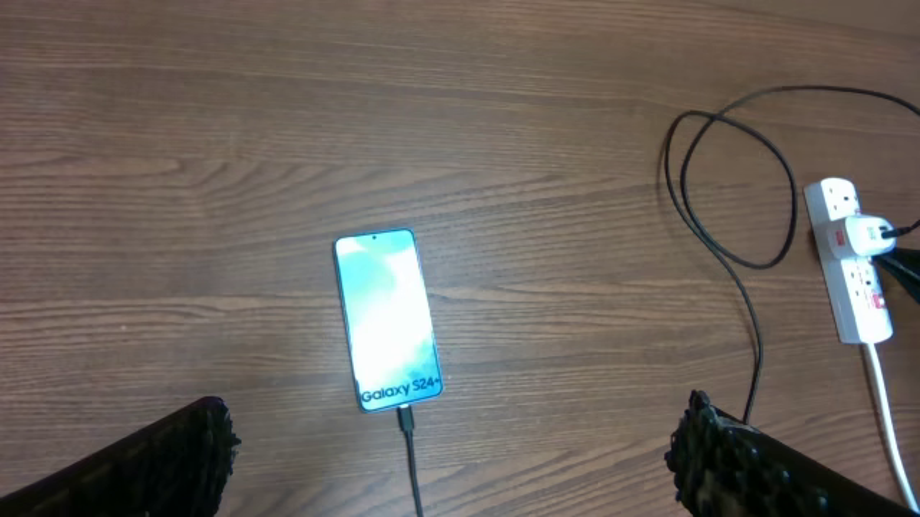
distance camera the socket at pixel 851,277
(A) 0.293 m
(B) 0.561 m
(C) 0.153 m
(B) 0.561 m
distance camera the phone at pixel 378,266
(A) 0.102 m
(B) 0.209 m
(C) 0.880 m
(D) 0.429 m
(D) 0.429 m
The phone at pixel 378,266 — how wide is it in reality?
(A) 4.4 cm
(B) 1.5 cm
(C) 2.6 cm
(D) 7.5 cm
(D) 7.5 cm
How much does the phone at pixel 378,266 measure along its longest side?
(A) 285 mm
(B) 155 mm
(B) 155 mm
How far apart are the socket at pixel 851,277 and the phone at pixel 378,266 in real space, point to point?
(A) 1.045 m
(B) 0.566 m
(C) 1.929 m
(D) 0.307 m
(B) 0.566 m
